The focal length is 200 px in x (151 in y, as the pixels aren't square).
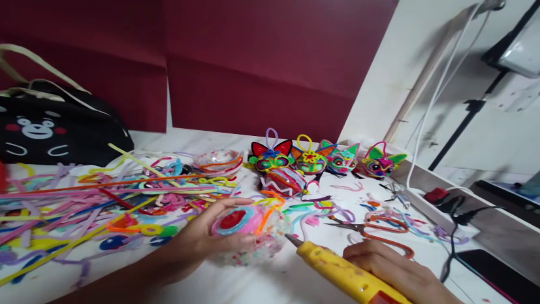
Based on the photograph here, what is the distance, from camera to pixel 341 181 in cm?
54.6

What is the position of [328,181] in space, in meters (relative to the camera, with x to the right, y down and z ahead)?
(0.162, 0.108, 0.538)

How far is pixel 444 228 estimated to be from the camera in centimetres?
35.5

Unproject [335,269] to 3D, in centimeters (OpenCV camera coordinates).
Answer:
(5.2, 12.2, 14.1)

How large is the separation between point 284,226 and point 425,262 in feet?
0.892

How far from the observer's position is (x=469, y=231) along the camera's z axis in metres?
0.339

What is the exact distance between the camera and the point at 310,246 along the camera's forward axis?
16.7 cm

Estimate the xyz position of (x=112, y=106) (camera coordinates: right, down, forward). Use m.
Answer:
(-0.364, -0.135, 0.542)

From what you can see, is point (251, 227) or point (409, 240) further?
point (409, 240)

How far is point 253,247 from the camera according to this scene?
7.99 inches

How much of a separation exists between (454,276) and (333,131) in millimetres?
521

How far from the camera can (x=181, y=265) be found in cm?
19.2

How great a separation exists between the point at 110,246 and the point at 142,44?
0.543m

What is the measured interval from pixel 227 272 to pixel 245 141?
447 millimetres

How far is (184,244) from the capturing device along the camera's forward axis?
19.8 centimetres

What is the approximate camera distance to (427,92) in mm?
609

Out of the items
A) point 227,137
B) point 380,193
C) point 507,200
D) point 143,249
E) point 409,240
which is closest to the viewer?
point 143,249

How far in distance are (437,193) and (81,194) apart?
0.680 metres

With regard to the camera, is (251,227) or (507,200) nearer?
(251,227)

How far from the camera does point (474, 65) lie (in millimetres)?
522

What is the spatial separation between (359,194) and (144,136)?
619 millimetres

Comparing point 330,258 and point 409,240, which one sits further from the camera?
point 409,240

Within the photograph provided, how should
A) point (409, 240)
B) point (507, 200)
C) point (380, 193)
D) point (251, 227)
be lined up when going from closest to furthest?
1. point (251, 227)
2. point (409, 240)
3. point (380, 193)
4. point (507, 200)
